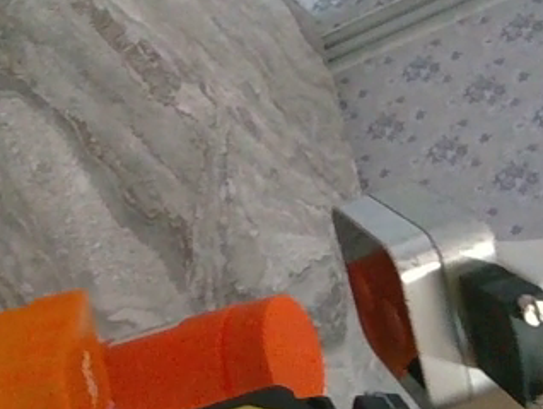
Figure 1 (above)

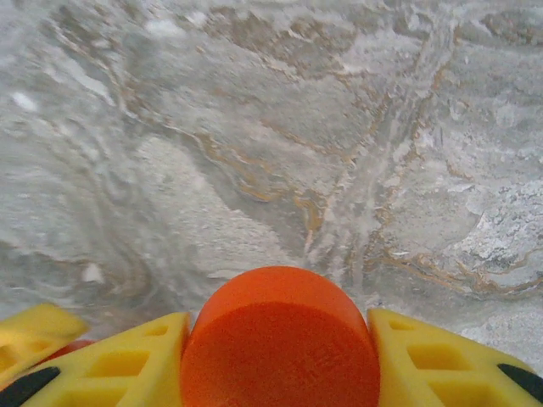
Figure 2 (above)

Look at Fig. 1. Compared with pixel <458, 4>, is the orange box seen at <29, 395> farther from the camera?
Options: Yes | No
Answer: No
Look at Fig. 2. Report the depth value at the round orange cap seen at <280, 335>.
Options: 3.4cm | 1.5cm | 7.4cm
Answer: 7.4cm
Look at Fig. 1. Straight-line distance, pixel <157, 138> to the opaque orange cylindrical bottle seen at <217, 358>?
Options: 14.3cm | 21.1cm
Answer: 21.1cm
